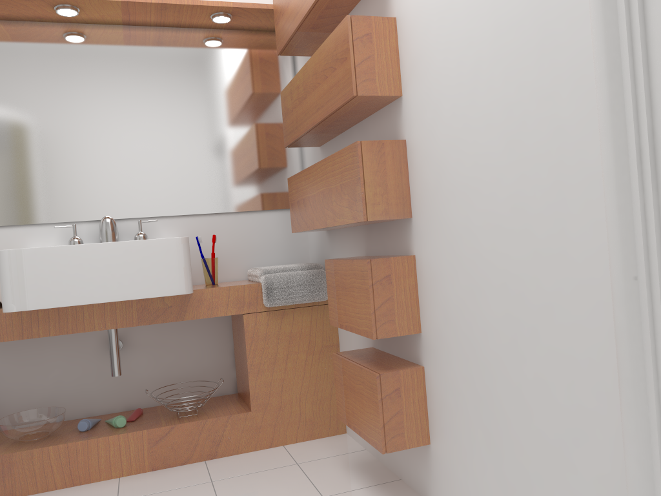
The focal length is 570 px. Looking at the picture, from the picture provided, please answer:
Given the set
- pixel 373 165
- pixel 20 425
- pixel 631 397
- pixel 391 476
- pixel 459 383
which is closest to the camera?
pixel 631 397

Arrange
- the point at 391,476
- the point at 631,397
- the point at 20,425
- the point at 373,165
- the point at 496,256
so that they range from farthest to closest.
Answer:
the point at 20,425 → the point at 391,476 → the point at 373,165 → the point at 496,256 → the point at 631,397

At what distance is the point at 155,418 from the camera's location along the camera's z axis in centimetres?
244

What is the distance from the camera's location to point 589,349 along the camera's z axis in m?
1.12

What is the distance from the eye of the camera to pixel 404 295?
177 cm

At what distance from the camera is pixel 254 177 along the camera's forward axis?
9.20 feet

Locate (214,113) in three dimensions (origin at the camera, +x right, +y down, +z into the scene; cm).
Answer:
(-56, -65, 275)

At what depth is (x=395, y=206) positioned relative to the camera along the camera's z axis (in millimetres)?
1769

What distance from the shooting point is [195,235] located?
8.92 ft

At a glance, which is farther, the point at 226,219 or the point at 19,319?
the point at 226,219

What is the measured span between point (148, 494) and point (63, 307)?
0.77 m

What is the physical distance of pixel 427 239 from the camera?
1708mm

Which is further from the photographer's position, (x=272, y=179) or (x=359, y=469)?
(x=272, y=179)

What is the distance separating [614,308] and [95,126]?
7.60 feet

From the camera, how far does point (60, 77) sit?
2536mm

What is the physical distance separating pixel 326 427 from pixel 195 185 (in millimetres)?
1271

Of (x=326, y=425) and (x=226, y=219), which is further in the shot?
(x=226, y=219)

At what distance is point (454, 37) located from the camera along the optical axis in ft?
4.86

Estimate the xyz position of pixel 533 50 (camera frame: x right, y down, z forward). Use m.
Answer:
(0.43, -0.42, 1.20)

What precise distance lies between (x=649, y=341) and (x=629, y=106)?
0.39 metres

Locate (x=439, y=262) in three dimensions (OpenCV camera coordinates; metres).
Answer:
(0.31, 0.04, 1.65)

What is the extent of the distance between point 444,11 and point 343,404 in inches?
52.6

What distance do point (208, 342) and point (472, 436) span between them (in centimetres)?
152
